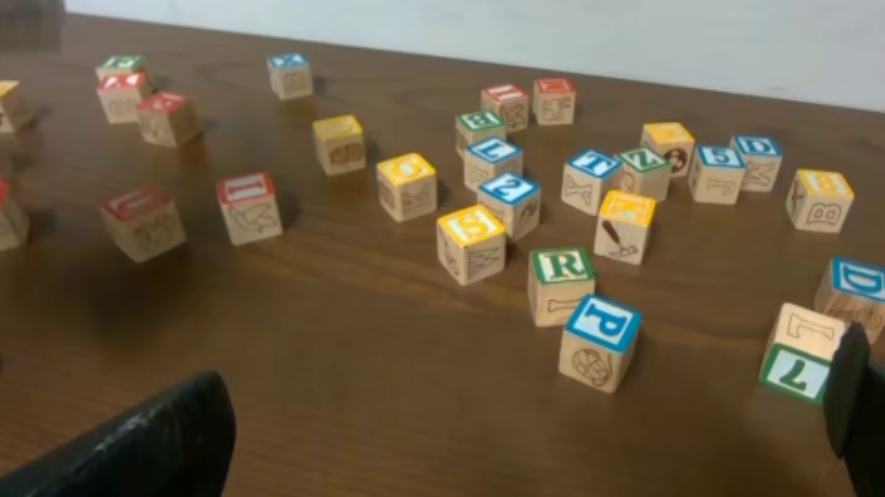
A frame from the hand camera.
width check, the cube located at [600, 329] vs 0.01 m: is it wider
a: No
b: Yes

b: Yes

